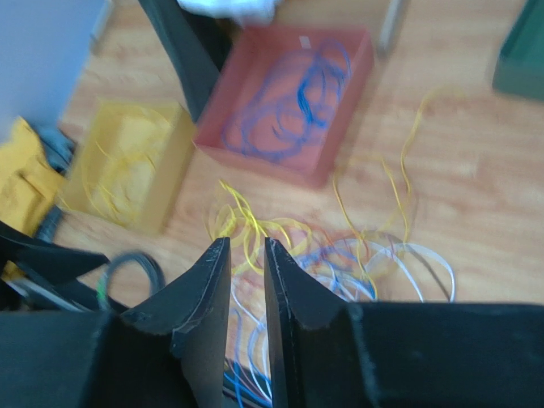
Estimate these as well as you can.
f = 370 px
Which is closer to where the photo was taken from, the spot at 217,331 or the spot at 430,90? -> In the depth comparison of the spot at 217,331 and the spot at 430,90, the closer one is the spot at 217,331.
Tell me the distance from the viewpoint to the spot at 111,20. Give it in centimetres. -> The distance from the camera to the spot at 111,20 is 76 centimetres.
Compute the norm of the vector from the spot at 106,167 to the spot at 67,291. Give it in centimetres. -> In the real scene, the spot at 106,167 and the spot at 67,291 are separated by 22 centimetres, point to point.
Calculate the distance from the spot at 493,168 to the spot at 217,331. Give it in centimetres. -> The distance separating the spot at 493,168 and the spot at 217,331 is roughly 40 centimetres.
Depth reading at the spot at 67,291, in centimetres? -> In this image, the depth of the spot at 67,291 is roughly 59 centimetres.
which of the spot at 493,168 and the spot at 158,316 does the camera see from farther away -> Between the spot at 493,168 and the spot at 158,316, the one lying at greater depth is the spot at 493,168.
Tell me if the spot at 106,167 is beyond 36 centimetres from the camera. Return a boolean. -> True
